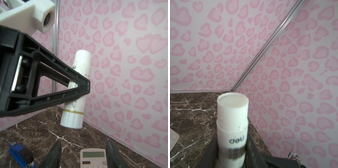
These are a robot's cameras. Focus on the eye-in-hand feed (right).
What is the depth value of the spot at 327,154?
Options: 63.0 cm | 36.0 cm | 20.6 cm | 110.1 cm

63.0 cm

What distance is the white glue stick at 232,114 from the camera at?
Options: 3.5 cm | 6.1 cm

6.1 cm

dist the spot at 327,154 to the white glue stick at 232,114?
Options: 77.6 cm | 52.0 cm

77.6 cm

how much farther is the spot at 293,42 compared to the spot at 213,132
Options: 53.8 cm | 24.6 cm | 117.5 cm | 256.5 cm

24.6 cm

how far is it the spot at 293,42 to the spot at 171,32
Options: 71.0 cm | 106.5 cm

71.0 cm

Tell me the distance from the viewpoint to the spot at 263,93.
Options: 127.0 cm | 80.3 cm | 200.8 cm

80.3 cm

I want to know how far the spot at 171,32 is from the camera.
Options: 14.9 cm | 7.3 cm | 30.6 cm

30.6 cm

